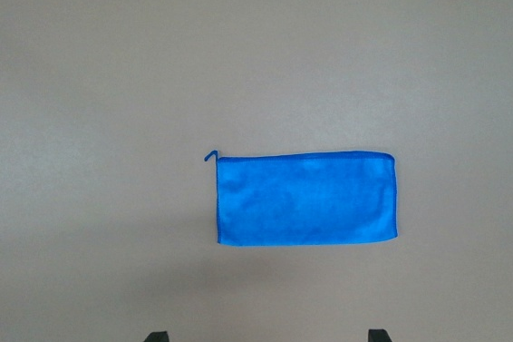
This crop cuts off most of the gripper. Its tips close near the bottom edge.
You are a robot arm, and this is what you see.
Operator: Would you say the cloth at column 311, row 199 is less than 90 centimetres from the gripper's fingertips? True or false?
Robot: True.
